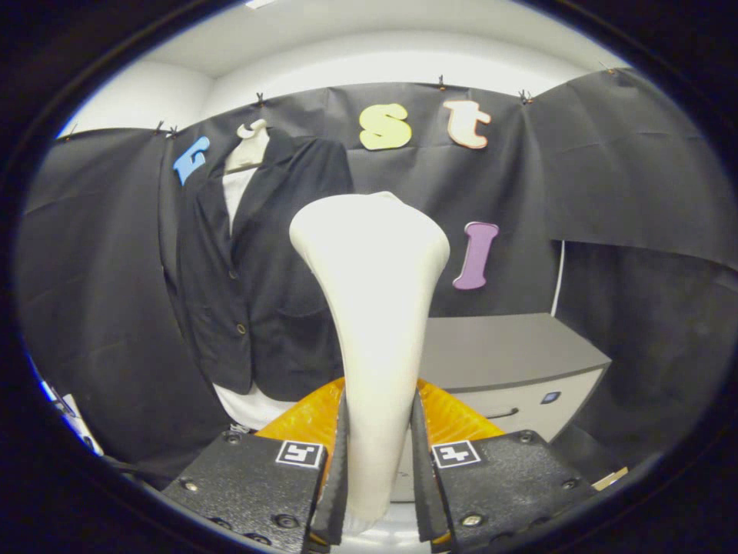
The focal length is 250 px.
For the log: distance between the spot at pixel (431, 218) and the spot at pixel (461, 399)? Roughly is fine. Answer in a sentence. Answer: The real-world distance between the spot at pixel (431, 218) and the spot at pixel (461, 399) is approximately 68 cm.
From the camera, how far is the spot at pixel (380, 101)? Roughly is fine. Answer in a sentence. Answer: From the lens, the spot at pixel (380, 101) is about 74 cm away.
Give me the range from the camera to the spot at pixel (222, 385). Roughly is fine. Answer in a sentence. Answer: The z-distance from the camera to the spot at pixel (222, 385) is 44 cm.
What's the z-distance of the spot at pixel (461, 399) from the camera? Roughly is fine. Answer in a sentence. Answer: The camera sees the spot at pixel (461, 399) at a depth of 33 cm.
